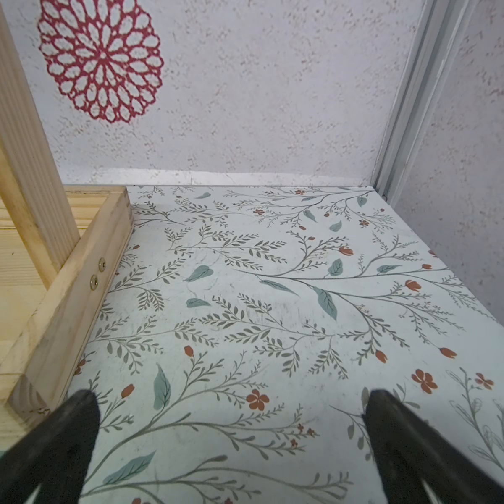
To reach the orange bloom located at (424, 379), the hand has to go right.
